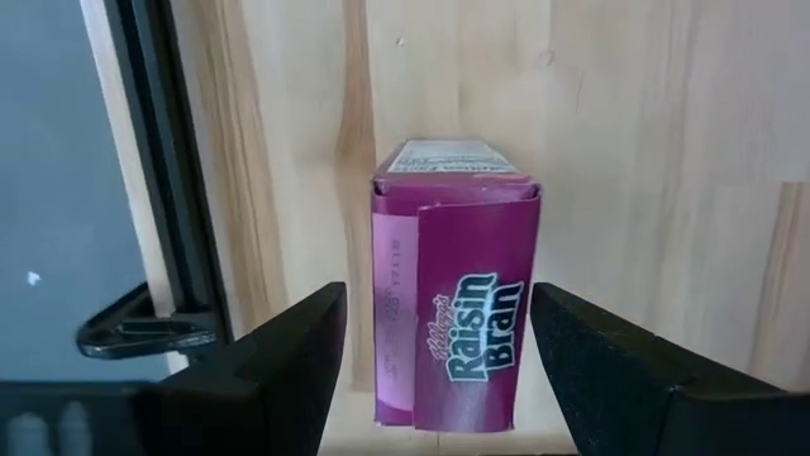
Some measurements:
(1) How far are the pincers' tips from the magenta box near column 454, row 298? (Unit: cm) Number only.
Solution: 1.1
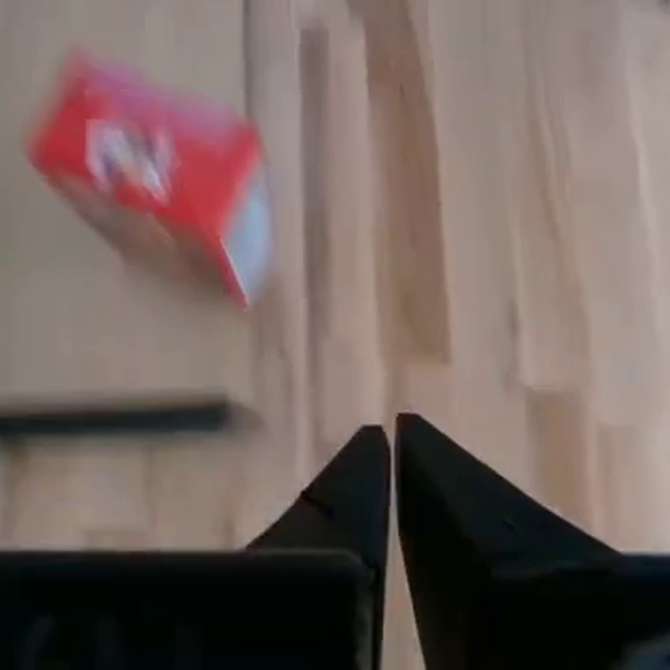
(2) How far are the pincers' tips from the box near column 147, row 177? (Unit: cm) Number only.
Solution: 14.2
